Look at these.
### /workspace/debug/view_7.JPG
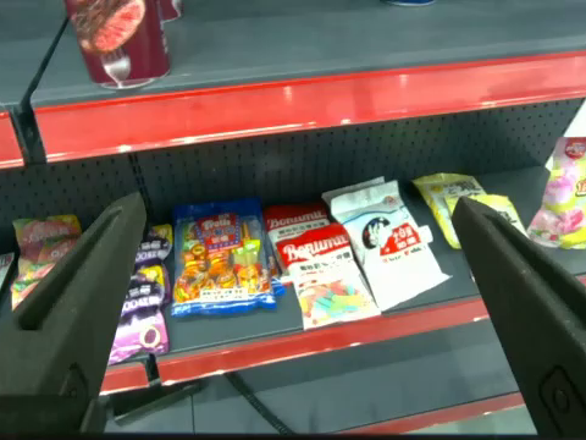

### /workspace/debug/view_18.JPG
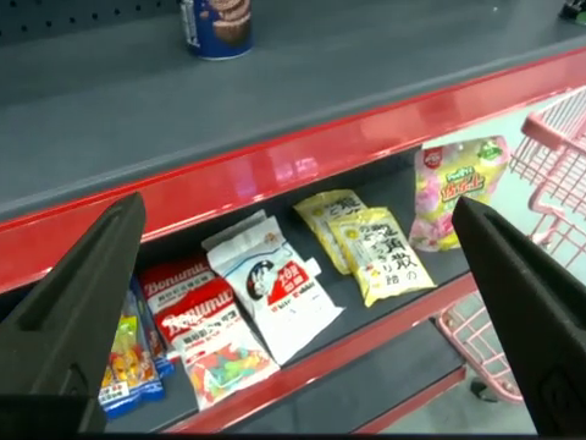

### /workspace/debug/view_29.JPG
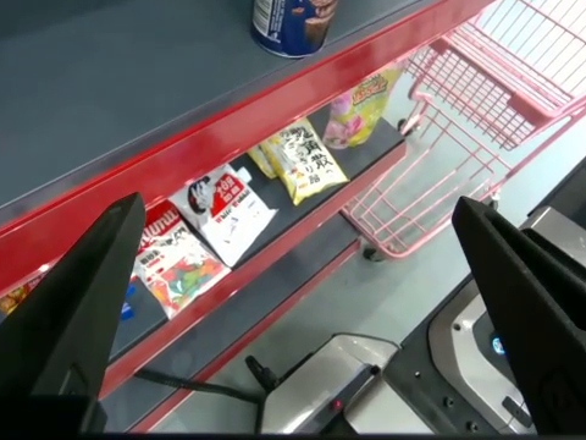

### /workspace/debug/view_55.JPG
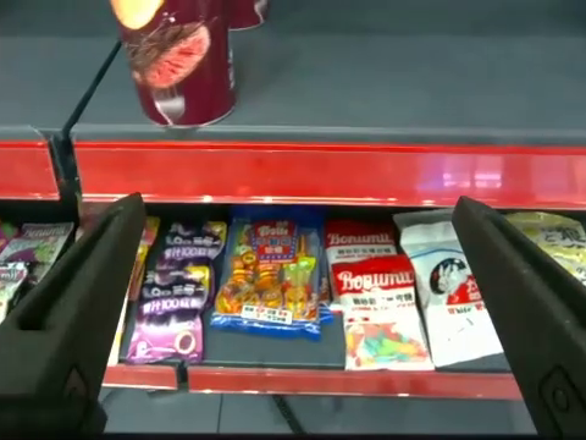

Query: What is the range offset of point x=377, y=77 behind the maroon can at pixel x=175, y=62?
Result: 74 millimetres
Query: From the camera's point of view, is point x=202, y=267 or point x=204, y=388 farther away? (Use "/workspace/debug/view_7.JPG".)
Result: Point x=204, y=388
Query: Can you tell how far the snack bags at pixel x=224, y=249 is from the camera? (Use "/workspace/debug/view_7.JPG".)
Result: 678 millimetres
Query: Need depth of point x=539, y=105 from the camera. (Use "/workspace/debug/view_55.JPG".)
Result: 276 millimetres
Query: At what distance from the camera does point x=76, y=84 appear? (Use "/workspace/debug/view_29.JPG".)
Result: 276 millimetres
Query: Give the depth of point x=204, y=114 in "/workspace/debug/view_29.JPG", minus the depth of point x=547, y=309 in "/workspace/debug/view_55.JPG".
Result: 198 millimetres
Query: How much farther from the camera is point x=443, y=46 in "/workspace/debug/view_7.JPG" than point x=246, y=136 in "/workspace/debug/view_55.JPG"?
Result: 106 millimetres
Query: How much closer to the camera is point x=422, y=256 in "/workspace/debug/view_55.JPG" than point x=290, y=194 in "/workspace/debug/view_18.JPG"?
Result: 169 millimetres
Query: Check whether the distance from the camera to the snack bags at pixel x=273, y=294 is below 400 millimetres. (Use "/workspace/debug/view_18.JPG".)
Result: Nope
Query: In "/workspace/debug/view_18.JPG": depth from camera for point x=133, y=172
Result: 259 millimetres
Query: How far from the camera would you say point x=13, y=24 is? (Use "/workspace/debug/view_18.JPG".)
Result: 408 millimetres
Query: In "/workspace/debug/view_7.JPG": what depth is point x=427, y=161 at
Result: 839 millimetres
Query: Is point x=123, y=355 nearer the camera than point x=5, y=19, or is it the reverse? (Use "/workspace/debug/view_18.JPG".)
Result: Point x=5, y=19
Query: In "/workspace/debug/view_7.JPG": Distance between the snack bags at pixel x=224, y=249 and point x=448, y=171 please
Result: 514 millimetres
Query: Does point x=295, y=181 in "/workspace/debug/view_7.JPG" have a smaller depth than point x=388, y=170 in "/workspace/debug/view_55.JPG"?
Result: Nope
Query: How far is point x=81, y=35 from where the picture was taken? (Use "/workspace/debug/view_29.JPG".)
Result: 302 millimetres
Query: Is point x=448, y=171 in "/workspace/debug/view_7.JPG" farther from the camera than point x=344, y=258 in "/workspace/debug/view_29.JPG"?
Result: Nope
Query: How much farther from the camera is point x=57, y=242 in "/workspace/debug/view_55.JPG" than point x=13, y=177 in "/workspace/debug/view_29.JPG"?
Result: 477 millimetres
